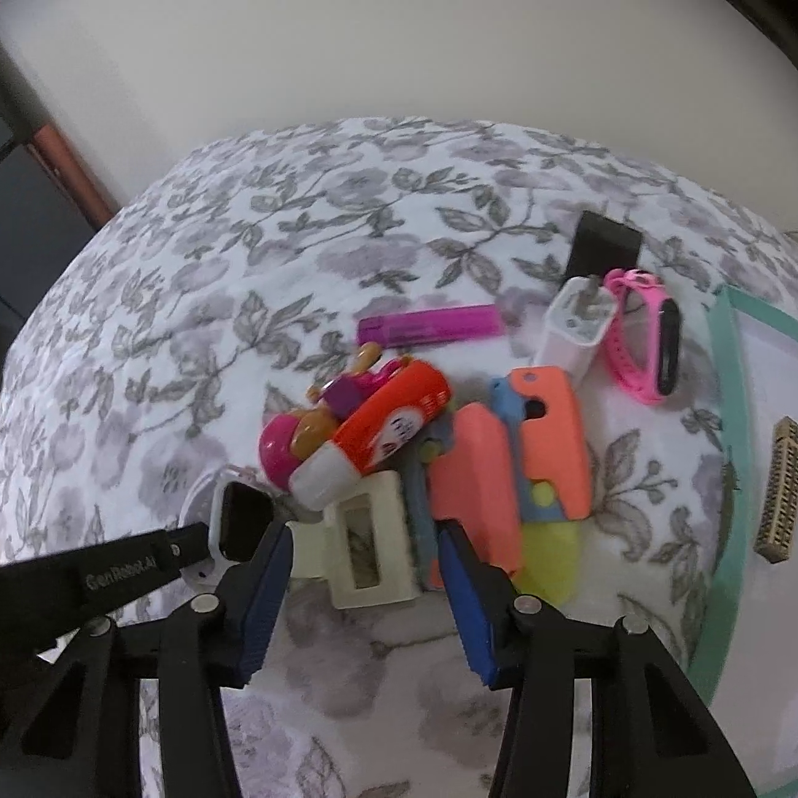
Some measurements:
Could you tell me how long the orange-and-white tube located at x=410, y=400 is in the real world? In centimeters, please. 7.6 centimeters
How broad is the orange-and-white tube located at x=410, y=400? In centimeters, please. 2.1 centimeters
